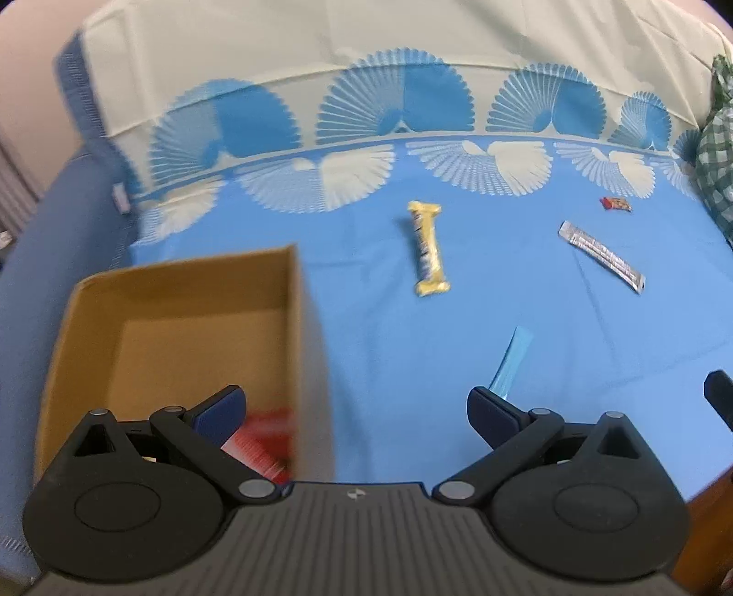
### Estimate the camera's range to the spot at x=476, y=92.
[1] 248 mm [2] 469 mm
[2]

### Find the real distance, not the image one, between the spot at x=476, y=92 and the spot at x=194, y=190.
[1] 217 mm [2] 336 mm [3] 521 mm
[3]

### Depth ordering question: the spot at x=517, y=422 in front of the spot at x=218, y=481 relative to the camera?
[1] Yes [2] No
[2]

### Checking: how far is the spot at x=298, y=230 from my camera right now?
[1] 479 mm [2] 248 mm
[1]

### Can you measure the spot at x=517, y=422 to the spot at x=298, y=230?
[1] 210 mm [2] 430 mm [3] 616 mm [4] 300 mm
[2]

### Let me know the depth of the spot at x=194, y=190.
[1] 534 mm [2] 1049 mm
[1]

### Quick one: the spot at x=127, y=206 nearer the lens than the spot at x=560, y=319?
[1] No [2] Yes
[1]

